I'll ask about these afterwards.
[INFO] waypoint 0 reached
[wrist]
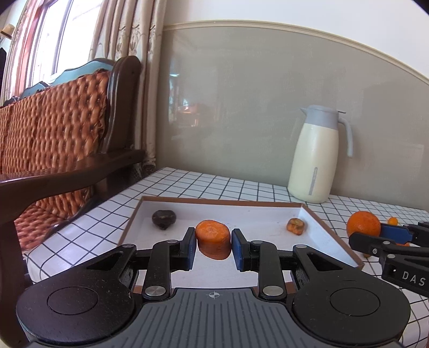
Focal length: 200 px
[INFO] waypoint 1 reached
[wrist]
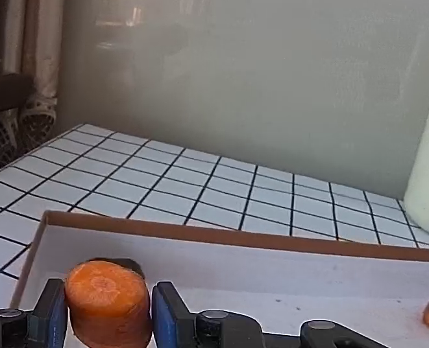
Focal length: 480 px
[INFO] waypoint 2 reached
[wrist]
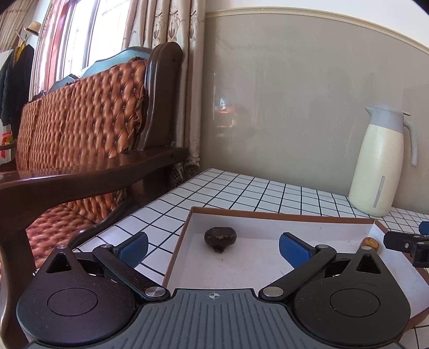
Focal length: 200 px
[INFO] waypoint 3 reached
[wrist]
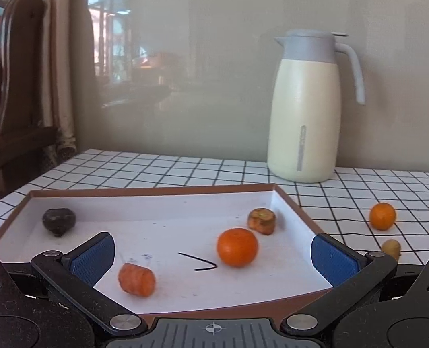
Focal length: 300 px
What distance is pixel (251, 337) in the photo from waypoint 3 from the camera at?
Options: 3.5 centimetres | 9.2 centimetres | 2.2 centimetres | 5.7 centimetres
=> 5.7 centimetres
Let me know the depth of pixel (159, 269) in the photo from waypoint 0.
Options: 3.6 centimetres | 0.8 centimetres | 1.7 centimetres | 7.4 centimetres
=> 7.4 centimetres
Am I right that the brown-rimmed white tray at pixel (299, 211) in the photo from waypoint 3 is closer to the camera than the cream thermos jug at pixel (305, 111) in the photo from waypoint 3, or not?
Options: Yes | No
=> Yes
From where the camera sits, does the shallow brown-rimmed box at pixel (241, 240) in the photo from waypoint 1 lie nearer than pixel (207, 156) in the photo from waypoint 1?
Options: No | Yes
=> Yes
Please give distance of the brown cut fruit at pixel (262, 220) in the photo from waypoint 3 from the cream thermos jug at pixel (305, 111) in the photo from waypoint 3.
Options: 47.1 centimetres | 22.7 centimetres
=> 22.7 centimetres
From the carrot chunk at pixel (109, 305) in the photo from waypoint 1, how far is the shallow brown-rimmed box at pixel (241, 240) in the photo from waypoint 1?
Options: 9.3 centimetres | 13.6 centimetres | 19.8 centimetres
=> 19.8 centimetres
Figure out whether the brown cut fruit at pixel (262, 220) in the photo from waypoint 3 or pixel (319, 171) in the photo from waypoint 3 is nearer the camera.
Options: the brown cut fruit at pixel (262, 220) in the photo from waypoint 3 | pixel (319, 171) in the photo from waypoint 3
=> the brown cut fruit at pixel (262, 220) in the photo from waypoint 3
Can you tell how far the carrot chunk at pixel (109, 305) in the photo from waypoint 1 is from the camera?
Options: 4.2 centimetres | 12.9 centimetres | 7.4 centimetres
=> 12.9 centimetres
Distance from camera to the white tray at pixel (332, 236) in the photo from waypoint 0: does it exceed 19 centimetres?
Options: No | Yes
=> Yes
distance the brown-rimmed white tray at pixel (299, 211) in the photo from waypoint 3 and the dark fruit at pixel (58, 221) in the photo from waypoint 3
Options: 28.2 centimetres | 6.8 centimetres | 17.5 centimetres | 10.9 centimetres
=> 28.2 centimetres
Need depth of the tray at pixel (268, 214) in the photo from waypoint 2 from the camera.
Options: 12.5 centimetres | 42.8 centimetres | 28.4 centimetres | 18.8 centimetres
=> 28.4 centimetres
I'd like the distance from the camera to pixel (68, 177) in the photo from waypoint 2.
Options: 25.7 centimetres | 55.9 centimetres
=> 25.7 centimetres
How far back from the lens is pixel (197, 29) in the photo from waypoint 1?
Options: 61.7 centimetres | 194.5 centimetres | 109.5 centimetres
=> 61.7 centimetres
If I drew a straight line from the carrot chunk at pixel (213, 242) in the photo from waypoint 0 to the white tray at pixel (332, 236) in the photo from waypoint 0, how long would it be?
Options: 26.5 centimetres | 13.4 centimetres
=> 26.5 centimetres
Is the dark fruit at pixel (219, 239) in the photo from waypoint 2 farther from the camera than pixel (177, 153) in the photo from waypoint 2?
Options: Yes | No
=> No
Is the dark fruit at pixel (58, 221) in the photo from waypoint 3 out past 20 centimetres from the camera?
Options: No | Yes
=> Yes
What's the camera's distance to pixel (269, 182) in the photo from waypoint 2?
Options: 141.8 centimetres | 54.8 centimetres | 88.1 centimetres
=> 54.8 centimetres
